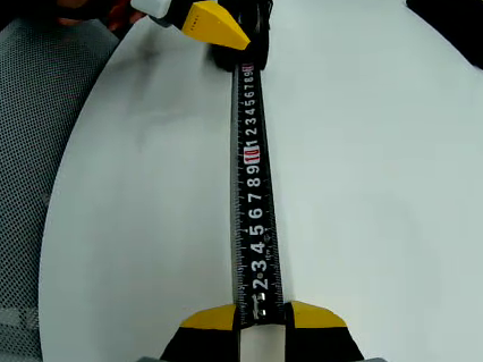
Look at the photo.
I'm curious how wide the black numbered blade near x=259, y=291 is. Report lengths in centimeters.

2.2 centimeters

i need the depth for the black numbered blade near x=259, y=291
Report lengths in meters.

0.107 meters

